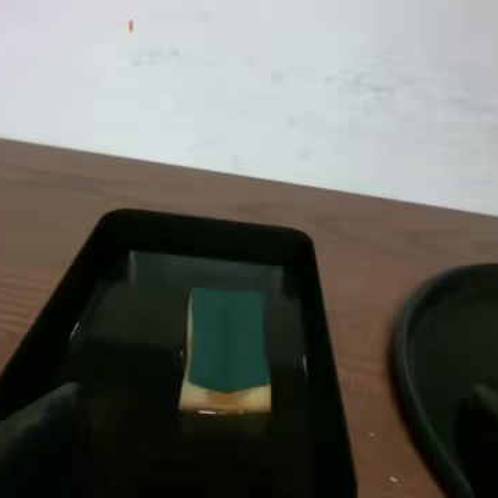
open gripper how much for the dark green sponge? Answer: Close to 4.8 centimeters.
